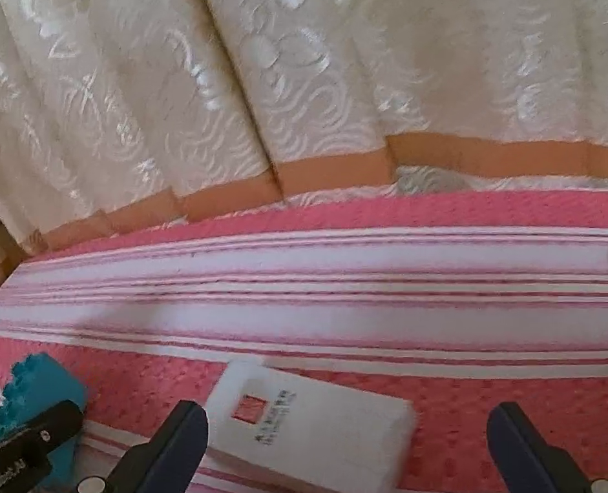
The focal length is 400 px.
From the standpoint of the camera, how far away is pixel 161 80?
26.9 centimetres

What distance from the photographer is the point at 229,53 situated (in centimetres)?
25.1

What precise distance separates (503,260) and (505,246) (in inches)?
0.55

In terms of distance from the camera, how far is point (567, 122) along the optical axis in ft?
0.757

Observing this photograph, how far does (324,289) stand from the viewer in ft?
0.755

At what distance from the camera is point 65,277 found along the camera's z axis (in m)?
0.351

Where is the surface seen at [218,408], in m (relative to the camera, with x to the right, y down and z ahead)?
(-0.034, 0.062, 0.142)

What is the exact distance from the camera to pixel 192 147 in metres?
0.306

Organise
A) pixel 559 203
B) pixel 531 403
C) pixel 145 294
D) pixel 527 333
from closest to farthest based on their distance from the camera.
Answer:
pixel 531 403
pixel 527 333
pixel 559 203
pixel 145 294

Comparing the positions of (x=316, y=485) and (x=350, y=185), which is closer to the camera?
(x=316, y=485)

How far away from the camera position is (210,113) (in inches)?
11.20

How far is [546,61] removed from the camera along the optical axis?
20.8 cm

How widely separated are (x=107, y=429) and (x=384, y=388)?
15.0cm

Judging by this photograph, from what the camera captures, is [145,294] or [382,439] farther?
[145,294]

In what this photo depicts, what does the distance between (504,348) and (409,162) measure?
0.187 metres

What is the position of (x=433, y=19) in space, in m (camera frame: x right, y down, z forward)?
(0.082, -0.157, 0.227)

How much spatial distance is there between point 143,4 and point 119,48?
4.3cm

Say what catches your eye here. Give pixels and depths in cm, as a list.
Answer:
- red logo [250, 408]: 13.9 cm
